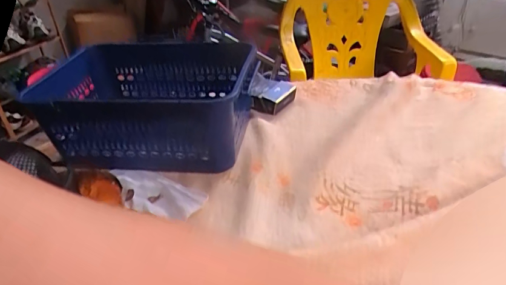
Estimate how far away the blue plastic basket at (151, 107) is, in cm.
45.4
